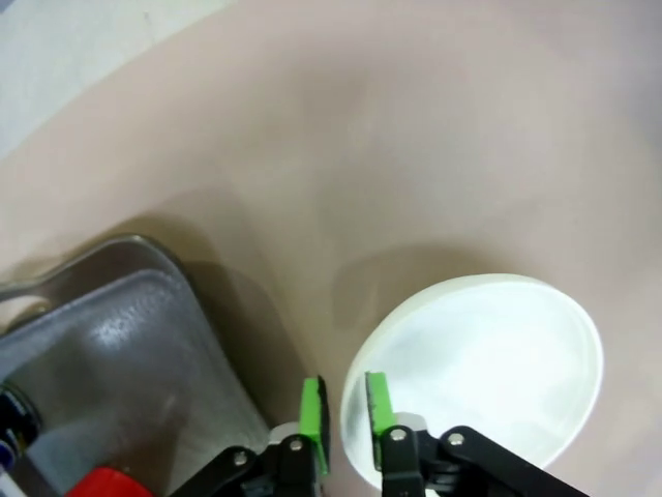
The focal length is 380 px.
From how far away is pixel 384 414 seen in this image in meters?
0.105

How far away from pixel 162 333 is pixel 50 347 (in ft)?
0.253

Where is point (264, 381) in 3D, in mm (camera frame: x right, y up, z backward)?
(-29, -63, -181)

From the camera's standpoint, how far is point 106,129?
0.462 feet

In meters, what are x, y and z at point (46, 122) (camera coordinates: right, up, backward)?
(-0.135, 0.065, -0.140)

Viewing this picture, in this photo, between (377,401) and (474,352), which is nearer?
(377,401)

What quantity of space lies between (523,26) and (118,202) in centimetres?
20.3

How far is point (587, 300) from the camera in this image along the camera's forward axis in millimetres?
184

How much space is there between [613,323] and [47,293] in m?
0.341

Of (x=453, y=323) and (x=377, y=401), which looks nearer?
(x=377, y=401)

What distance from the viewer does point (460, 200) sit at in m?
0.159

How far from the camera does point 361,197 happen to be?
15.6cm

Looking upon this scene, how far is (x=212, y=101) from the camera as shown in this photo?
0.454ft

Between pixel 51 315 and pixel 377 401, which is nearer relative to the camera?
pixel 377 401

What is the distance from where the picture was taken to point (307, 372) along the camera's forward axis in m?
0.180

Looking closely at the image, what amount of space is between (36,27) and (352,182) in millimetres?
187

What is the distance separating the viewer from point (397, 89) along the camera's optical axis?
0.143 meters

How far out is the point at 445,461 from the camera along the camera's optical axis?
0.086 metres

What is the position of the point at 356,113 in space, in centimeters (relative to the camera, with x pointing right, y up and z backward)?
(1.4, 5.8, -14.4)

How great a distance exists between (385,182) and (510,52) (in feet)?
0.286

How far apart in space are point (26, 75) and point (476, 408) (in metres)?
0.291
